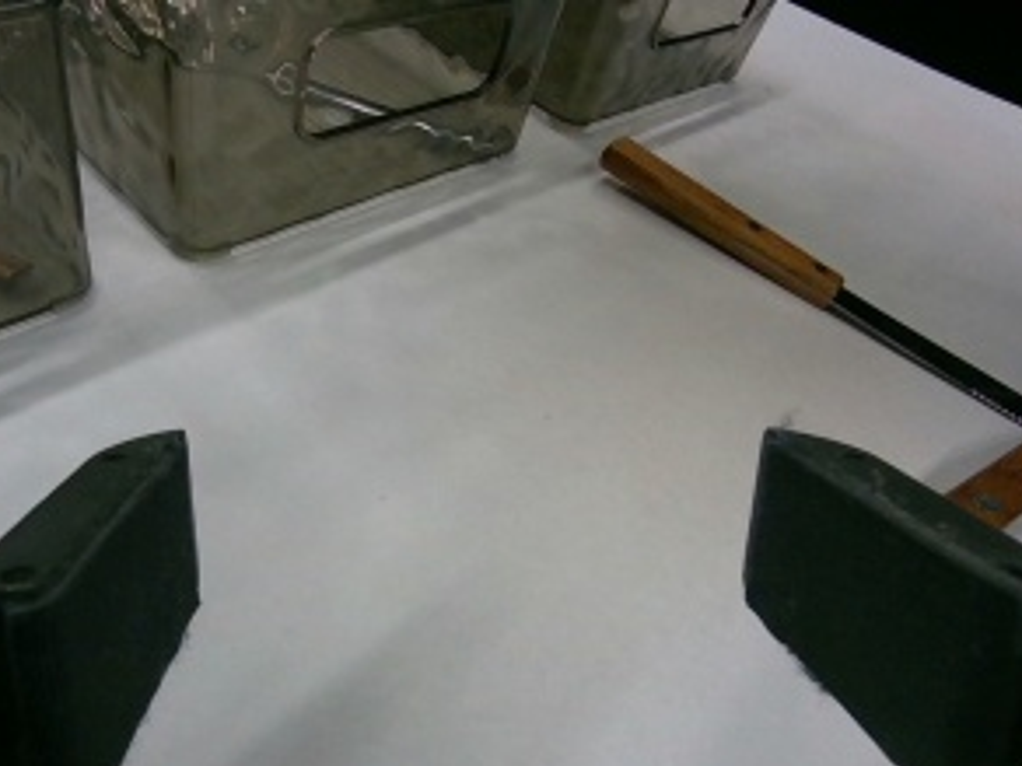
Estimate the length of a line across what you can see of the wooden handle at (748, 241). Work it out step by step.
True size ≈ 9.6 cm
Opposite edges: (605, 149), (831, 295)
Size in the image = √((831 - 605)² + (295 - 149)²) = 269 px
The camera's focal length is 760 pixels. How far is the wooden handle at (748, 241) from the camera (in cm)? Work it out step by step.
Depth = focal length · true size / size in the image = 760 · 9.6 / 269 = 27.1 cm
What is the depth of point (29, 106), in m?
0.156
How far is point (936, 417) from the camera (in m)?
0.237
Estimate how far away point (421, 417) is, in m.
0.196
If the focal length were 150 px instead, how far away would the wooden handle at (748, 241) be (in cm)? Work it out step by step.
Depth = focal length · true size / size in the image = 150 · 9.6 / 269 = 5.4 cm
